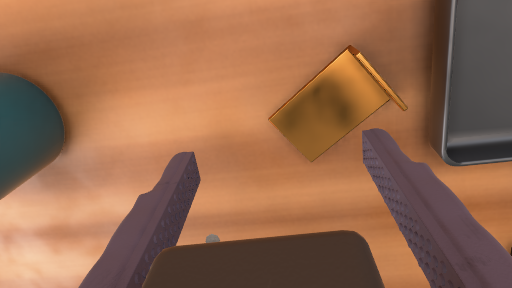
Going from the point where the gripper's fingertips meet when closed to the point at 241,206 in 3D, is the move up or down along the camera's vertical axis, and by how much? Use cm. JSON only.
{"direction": "down", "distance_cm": 3.5}

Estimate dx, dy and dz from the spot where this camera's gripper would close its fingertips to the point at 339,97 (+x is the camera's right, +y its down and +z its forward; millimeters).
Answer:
(35, -32, 20)

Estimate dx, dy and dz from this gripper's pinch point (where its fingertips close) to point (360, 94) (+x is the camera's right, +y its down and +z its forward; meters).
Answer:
(0.046, -0.033, 0.018)

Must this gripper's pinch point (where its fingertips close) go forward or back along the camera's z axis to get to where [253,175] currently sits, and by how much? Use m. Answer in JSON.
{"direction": "forward", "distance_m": 0.046}

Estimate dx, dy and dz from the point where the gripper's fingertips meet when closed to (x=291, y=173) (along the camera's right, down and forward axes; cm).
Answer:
(1.1, 1.2, 4.4)

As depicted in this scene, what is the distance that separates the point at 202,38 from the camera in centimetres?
18.3

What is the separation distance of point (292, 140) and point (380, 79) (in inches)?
2.40

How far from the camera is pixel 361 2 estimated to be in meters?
0.171

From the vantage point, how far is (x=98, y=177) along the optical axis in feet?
0.728

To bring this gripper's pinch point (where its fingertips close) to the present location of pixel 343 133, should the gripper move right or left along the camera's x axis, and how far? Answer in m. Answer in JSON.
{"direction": "right", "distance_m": 0.039}

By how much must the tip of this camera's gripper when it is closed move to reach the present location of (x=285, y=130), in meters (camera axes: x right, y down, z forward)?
(0.006, -0.014, 0.029)

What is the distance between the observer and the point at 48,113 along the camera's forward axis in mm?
193

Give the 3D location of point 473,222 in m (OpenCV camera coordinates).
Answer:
(0.059, 0.021, 0.092)

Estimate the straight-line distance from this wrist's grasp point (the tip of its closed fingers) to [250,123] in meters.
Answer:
0.039

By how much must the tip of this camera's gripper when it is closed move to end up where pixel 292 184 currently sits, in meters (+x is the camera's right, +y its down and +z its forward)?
(0.012, 0.019, 0.047)

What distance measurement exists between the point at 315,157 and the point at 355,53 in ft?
0.222

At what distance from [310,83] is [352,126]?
0.035 metres

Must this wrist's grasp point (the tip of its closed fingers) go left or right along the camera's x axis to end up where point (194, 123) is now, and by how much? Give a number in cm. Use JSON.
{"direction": "left", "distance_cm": 4.7}

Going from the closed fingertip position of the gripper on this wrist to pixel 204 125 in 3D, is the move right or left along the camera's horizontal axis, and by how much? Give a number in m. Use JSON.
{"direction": "left", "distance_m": 0.041}

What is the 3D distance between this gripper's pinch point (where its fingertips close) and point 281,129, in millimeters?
33
